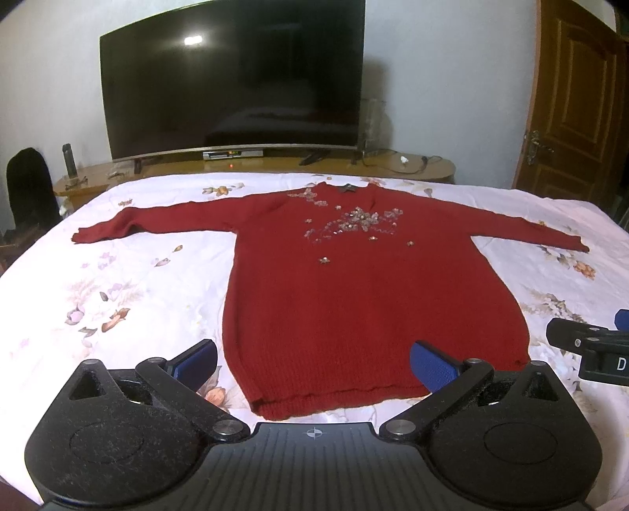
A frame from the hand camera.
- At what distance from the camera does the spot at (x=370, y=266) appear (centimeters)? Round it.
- ~43 cm
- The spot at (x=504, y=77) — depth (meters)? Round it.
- ~1.03 m
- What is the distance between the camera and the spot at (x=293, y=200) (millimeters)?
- ~622 mm
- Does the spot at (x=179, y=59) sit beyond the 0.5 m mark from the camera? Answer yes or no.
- yes
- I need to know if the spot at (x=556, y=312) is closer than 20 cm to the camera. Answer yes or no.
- no
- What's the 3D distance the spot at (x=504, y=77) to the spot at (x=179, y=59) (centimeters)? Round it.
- ~153 cm
